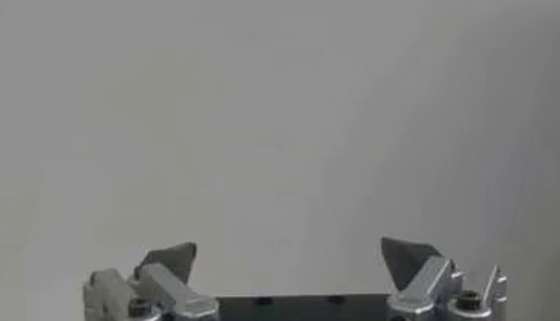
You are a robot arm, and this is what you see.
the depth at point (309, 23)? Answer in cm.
47.3
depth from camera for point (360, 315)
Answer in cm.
16.0
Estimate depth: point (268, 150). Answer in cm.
49.0
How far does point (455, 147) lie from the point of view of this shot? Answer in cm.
50.8
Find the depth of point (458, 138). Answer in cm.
50.6
